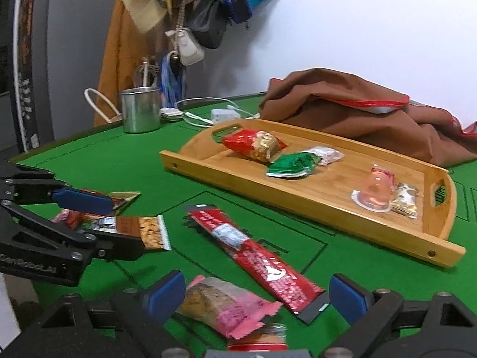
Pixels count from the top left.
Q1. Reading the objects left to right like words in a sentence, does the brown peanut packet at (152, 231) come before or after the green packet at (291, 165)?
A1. before

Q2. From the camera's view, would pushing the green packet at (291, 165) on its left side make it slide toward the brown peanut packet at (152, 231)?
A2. no

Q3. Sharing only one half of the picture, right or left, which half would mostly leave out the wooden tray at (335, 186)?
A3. left

